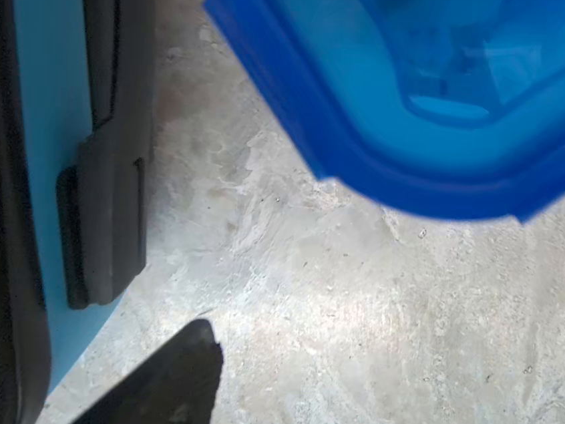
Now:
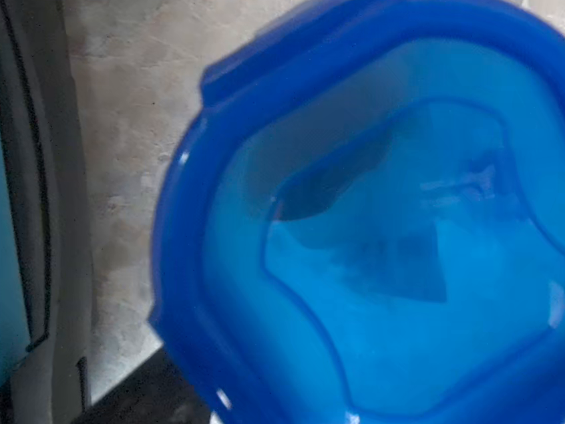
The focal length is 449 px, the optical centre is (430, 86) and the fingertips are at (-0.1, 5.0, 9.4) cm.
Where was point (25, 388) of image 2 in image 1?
[89, 170]
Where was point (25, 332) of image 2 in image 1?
[89, 112]
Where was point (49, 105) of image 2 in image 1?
out of view
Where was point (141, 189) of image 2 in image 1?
[198, 43]
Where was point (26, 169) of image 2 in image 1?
out of view
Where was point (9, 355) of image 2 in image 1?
[76, 136]
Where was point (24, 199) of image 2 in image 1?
out of view
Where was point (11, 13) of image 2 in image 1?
out of view
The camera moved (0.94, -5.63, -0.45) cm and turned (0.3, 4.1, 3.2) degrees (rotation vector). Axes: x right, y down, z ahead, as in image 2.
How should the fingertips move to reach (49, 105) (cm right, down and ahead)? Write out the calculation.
In image 1: out of view, so can't triangulate
Depth by eye ~ 14.7 cm
Right of the camera = (x - centre x) * depth / focal length = (49 - 430) * 14.7 / 449 = -12.5 cm
Down from the camera = (y - centre y) * depth / focal length = (105 - 86) * 14.7 / 449 = 0.6 cm
Offset = (right, down, depth) - fingertips = (-12.5, 0.6, 14.7) - (-0.1, 5.0, 9.4) = (-12.4, -4.4, 5.3) cm
Between the fingers? no
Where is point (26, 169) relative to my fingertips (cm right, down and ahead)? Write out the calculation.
In image 1: out of view, so can't triangulate
Depth by eye ~ 14.5 cm
Right of the camera ~ -13.0 cm
Down from the camera ~ 2.4 cm
Offset = (right, down, depth) - fingertips = (-13.0, 2.4, 14.5) - (-0.1, 5.0, 9.4) = (-12.9, -2.6, 5.1) cm
Between the fingers? no
